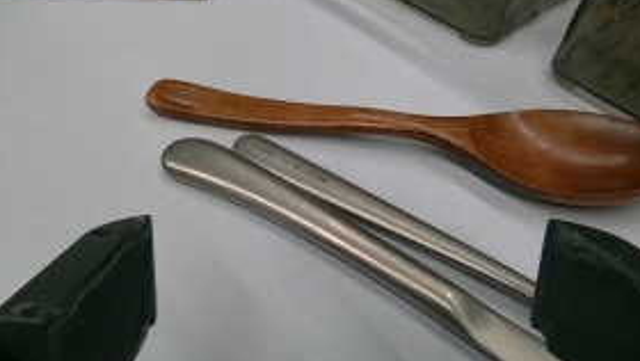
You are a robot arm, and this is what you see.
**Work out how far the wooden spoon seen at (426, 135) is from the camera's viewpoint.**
The depth is 0.172 m.

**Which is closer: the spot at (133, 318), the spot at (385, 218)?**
I'd say the spot at (133, 318).

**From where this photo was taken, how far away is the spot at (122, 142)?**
Around 0.178 m.

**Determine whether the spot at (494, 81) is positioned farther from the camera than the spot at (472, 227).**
Yes.

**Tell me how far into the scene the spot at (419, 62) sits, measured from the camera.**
Roughly 0.213 m from the viewpoint.

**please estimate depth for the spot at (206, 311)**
It's roughly 0.135 m from the lens.

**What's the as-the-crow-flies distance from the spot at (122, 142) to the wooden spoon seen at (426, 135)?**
Somewhere around 0.108 m.

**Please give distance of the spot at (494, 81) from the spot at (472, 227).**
Approximately 0.076 m.

